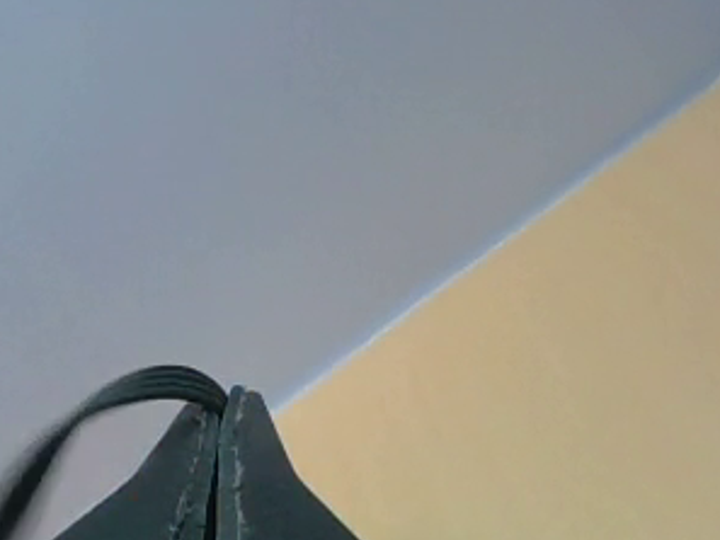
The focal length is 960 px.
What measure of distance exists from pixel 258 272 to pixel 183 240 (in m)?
0.064

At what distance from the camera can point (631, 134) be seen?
0.741 metres

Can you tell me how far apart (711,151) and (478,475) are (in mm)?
279

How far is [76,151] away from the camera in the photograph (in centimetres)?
68.2

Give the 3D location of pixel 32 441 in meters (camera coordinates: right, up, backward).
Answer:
(-0.278, -0.146, -0.786)

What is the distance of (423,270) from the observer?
2.515 feet

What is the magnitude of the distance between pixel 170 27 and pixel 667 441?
41.2 centimetres

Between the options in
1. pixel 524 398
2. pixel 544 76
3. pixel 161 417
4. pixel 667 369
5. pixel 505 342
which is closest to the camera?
pixel 667 369

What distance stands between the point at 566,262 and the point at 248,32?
0.272 meters

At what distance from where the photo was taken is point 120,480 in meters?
0.819

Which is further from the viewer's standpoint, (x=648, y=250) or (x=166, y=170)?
(x=166, y=170)

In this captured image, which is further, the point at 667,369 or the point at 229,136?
the point at 229,136

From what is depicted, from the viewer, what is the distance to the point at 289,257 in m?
0.745

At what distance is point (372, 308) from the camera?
30.53 inches

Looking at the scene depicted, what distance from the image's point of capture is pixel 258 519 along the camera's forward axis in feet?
0.305

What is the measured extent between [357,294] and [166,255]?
0.155 meters

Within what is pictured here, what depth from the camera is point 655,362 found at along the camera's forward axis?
557mm

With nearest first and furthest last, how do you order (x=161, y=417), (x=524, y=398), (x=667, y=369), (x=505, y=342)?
1. (x=667, y=369)
2. (x=524, y=398)
3. (x=505, y=342)
4. (x=161, y=417)

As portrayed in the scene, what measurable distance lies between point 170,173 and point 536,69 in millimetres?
275

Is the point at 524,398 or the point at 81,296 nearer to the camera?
the point at 524,398

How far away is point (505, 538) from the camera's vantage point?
20.72 inches

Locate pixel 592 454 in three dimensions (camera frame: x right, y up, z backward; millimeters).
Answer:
(126, -101, -535)

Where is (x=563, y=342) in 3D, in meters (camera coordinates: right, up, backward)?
(0.127, -0.046, -0.619)
